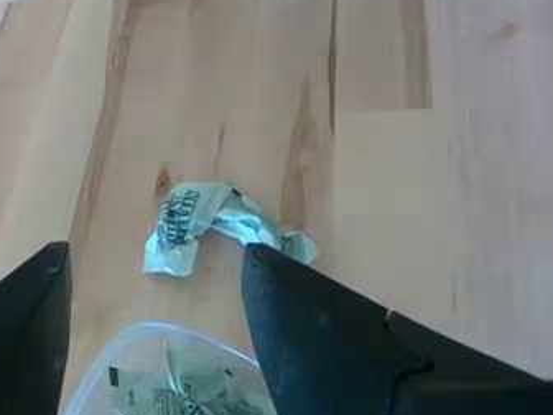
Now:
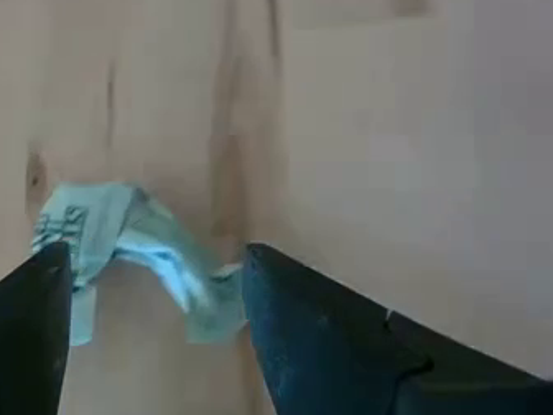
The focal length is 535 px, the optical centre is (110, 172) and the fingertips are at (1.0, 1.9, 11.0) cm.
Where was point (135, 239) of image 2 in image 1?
[231, 212]
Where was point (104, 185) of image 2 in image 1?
[212, 182]
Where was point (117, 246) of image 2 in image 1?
[217, 216]
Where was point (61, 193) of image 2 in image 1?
[183, 185]
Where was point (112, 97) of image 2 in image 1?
[222, 138]
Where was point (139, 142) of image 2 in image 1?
[236, 166]
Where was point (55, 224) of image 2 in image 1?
[178, 198]
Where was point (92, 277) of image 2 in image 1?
[198, 234]
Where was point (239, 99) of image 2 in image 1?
[305, 148]
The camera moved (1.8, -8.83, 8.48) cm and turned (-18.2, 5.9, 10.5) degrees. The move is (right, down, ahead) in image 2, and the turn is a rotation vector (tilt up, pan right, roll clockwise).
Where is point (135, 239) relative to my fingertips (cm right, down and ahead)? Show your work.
Same point in image 1: (231, 212)
Lens distortion: small
Without the rotation = (231, 212) rotated by (18.2, -5.9, -10.5) degrees = (167, 23)
Shift in y = 23 - 239 = -216 px
Pixels from centre = 23 - 172 = -149 px
Depth = (focal length * move down - pixels from centre * move ahead) / shift = (535 * (-8.83) - (-149) * 8.48) / (-216) = (-4724.05 - (-1263.52)) / (-216) = -3460.53 / (-216) = 16.0 cm
Right of the camera = (x - centre x) * depth / focal length = (135 - 110) * 16.0 / 535 = 0.7 cm
Down from the camera = (y - centre y) * depth / focal length = (239 - 172) * 16.0 / 535 = 2.0 cm
From the fingertips = (right, down, depth) - fingertips = (0.7, 2.0, 16.0) - (1.0, 1.9, 11.0) = (-0.3, 0.1, 5.0) cm
If I closed now, would that point be between the fingertips? no
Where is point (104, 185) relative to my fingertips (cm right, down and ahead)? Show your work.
Same point in image 1: (212, 182)
Lens distortion: small
Without the rotation = (212, 182) rotated by (18.2, -5.9, -10.5) degrees = (143, -6)
Shift in y = -6 - 185 = -191 px
Pixels from centre = -6 - 172 = -178 px
Depth = (focal length * move down - pixels from centre * move ahead) / shift = (535 * (-8.83) - (-178) * 8.48) / (-191) = (-4724.05 - (-1509.44)) / (-191) = -3214.61 / (-191) = 16.8 cm
Right of the camera = (x - centre x) * depth / focal length = (104 - 110) * 16.8 / 535 = -0.2 cm
Down from the camera = (y - centre y) * depth / focal length = (185 - 172) * 16.8 / 535 = 0.4 cm
From the fingertips = (right, down, depth) - fingertips = (-0.2, 0.4, 16.8) - (1.0, 1.9, 11.0) = (-1.2, -1.5, 5.8) cm
If I closed now, would that point be between the fingertips? no
